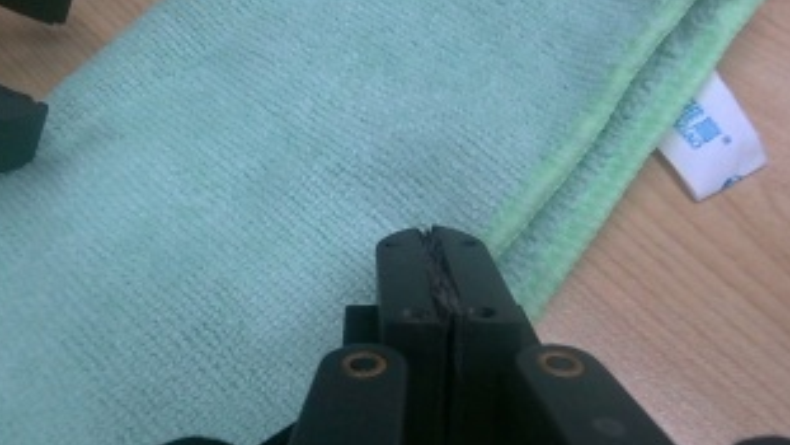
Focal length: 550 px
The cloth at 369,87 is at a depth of 4.9in.
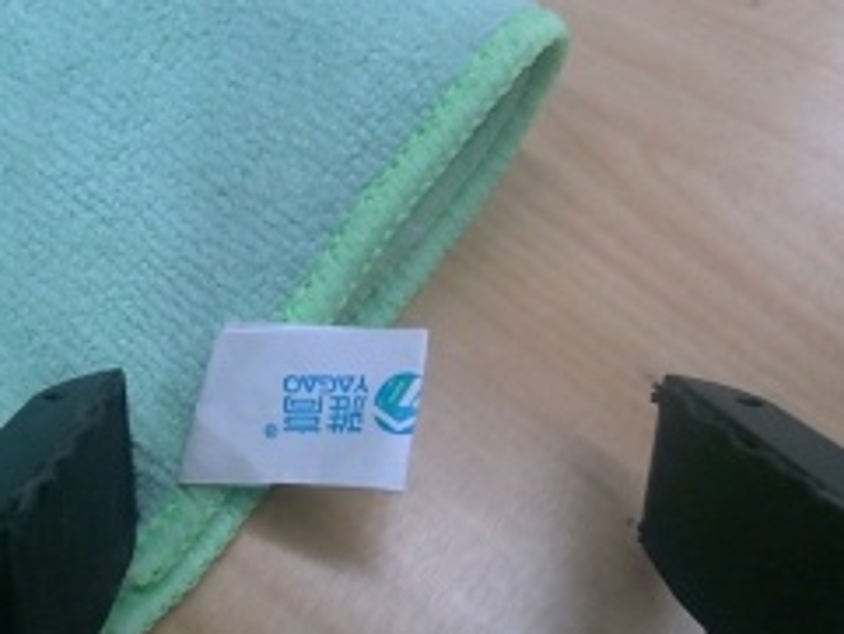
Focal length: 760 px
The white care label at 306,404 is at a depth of 3.4in.
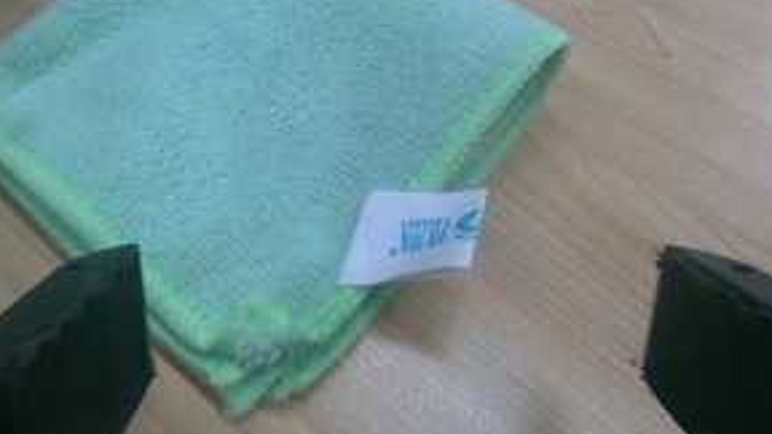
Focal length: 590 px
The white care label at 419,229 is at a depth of 4.9in.
